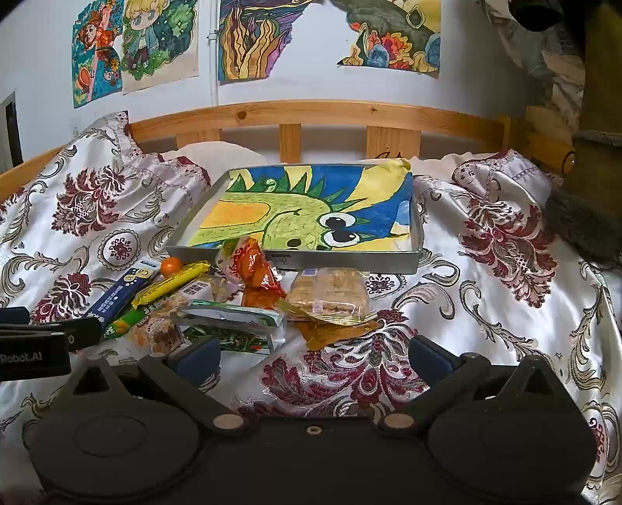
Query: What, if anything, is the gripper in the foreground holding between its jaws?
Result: Nothing.
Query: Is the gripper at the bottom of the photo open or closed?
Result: It is open.
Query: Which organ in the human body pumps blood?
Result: The heart.
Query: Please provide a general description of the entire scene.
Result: A pile of assorted packaged items lies on a pale, shiny fabric with dark red floral patterns, in front of a shallow grey tray containing a colourful picture. Behind them are a wooden rail and a white wall decorated with bright artwork. Dark robotic gripper parts occupy the foreground.
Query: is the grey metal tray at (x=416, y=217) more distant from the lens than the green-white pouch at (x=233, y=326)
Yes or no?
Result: Yes.
